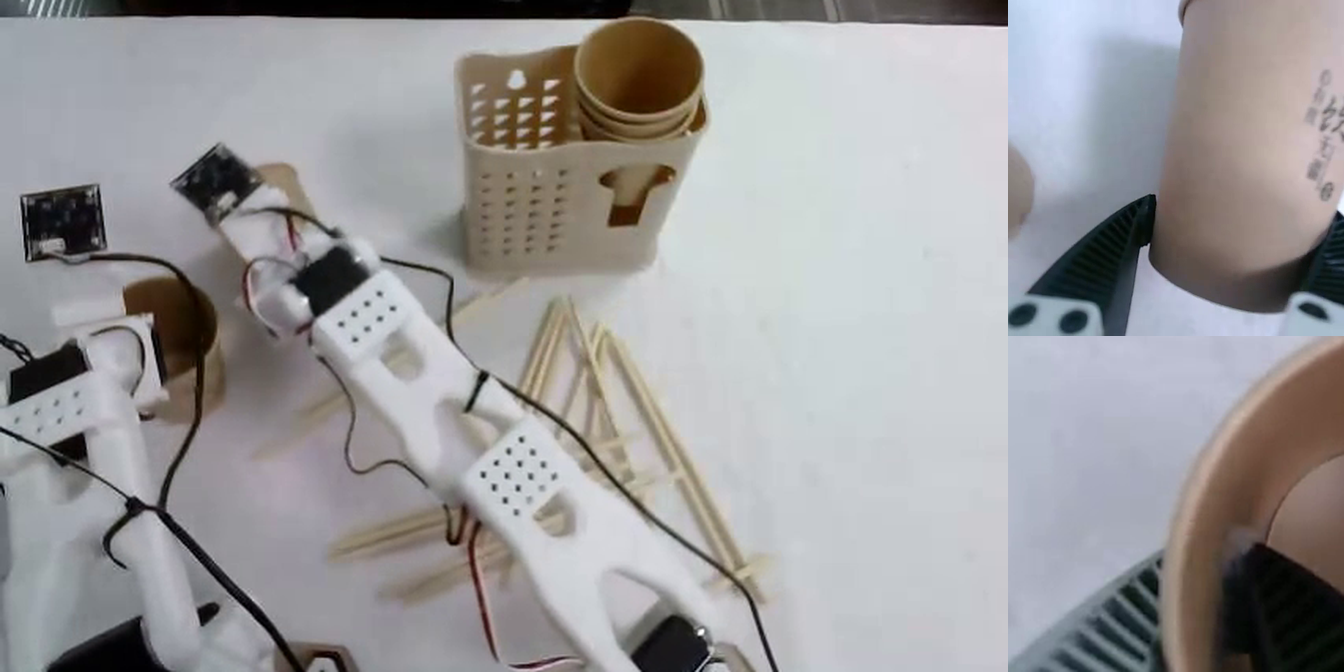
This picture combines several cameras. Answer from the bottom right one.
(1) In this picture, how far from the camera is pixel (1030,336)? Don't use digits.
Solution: One hundred seventy-seven millimetres.
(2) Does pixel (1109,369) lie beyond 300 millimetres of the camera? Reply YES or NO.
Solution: NO.
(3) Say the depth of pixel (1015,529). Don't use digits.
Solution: One hundred eighty millimetres.
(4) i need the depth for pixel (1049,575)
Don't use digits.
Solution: One hundred seventy-nine millimetres.
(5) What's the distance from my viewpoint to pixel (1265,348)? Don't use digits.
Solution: One hundred sixty-five millimetres.
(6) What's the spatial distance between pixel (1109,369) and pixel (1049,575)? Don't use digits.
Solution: Forty-nine millimetres.
